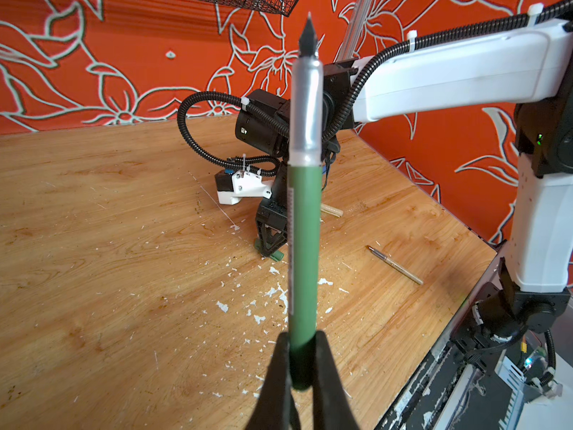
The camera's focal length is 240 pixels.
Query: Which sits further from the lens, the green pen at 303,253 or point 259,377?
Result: Of point 259,377 and the green pen at 303,253, the more remote from the camera is point 259,377.
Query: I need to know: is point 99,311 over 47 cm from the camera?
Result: nope
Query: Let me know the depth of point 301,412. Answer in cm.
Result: Seen from the camera, point 301,412 lies at a depth of 30.3 cm.
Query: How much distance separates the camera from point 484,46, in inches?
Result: From the lens, point 484,46 is about 7.9 in away.
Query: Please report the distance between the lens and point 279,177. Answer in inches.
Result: In camera coordinates, point 279,177 has a depth of 14.0 in.
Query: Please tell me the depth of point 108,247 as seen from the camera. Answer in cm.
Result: The camera sees point 108,247 at a depth of 38.7 cm.
